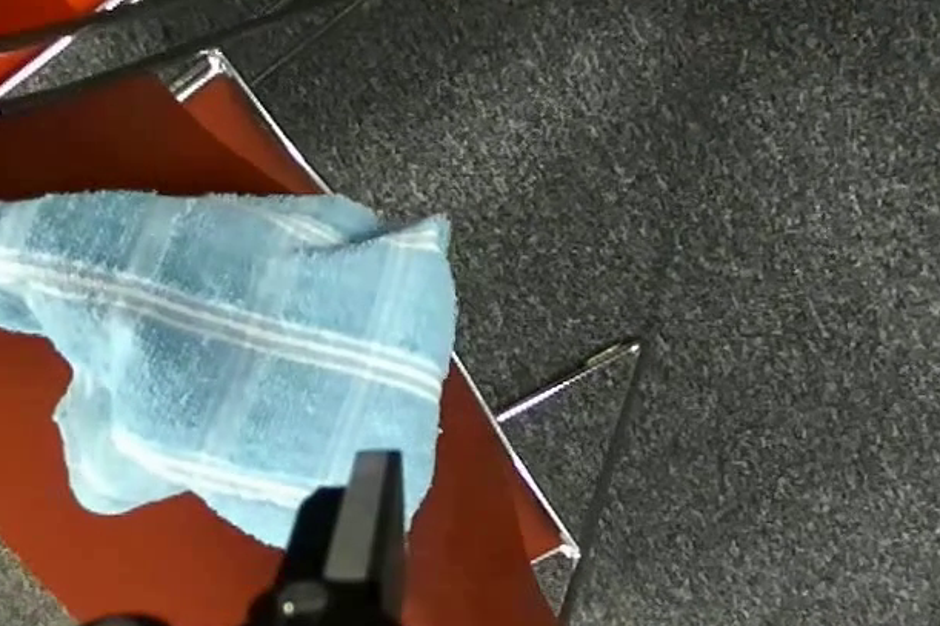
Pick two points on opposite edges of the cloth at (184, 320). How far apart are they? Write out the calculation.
Real size ≈ 11.4 cm
Endpoints: (182, 491), (187, 199)
Size in the image = √((187 - 182)² + (491 - 199)²) = 292 px
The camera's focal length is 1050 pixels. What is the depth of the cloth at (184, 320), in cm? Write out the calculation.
Depth = focal length · real size / size in the image = 1050 · 11.4 / 292 = 41.0 cm
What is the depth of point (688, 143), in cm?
109.0
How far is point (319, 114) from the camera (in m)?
1.160
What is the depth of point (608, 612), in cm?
134.8
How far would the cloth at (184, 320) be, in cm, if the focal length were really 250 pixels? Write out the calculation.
Depth = focal length · real size / size in the image = 250 · 11.4 / 292 = 9.8 cm
